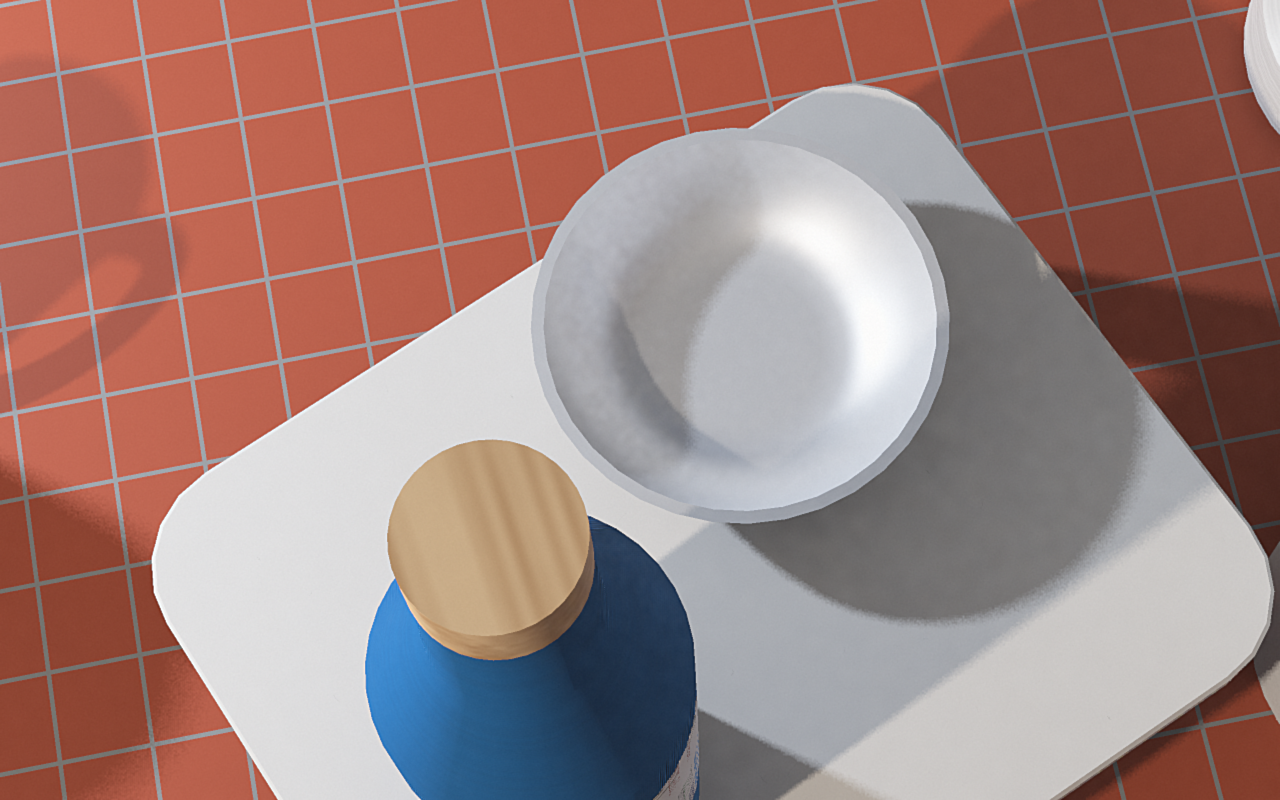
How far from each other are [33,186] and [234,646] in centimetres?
19.3

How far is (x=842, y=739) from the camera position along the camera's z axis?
0.61m

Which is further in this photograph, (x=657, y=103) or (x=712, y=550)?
(x=657, y=103)

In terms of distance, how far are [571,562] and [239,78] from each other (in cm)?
40.5

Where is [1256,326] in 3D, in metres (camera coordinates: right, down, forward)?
(0.170, -0.020, 0.733)

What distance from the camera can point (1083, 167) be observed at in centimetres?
74.9

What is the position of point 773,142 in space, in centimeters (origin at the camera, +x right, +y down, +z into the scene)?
(3.2, -6.1, 63.4)

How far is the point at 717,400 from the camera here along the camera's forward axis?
0.64 m

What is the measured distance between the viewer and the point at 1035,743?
61.3 centimetres

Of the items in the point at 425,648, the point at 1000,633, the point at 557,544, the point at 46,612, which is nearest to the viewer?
the point at 557,544

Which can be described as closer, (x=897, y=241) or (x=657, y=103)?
(x=897, y=241)

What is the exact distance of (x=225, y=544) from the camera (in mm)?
632

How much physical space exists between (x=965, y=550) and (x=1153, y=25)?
0.683 ft

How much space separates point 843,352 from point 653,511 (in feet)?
0.20

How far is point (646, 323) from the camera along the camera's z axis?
25.27 inches

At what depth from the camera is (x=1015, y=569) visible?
0.62 meters

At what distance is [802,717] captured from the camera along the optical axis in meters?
0.62

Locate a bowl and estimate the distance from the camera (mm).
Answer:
(740, 325), 641 mm
